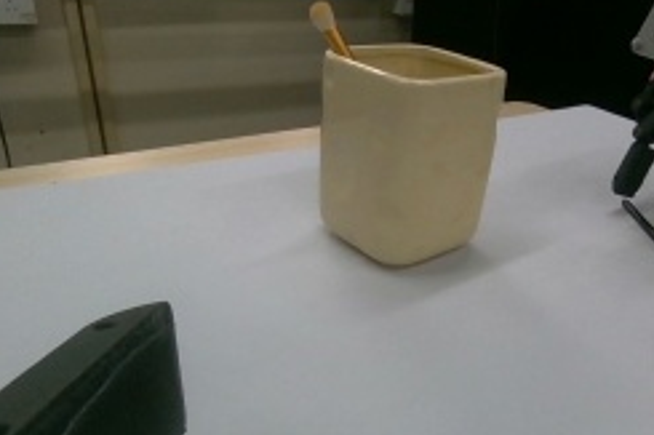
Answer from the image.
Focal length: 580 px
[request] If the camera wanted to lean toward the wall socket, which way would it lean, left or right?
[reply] left
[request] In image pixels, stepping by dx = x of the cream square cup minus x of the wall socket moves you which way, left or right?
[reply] right
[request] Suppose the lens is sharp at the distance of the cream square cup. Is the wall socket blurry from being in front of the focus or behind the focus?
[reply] behind the focus
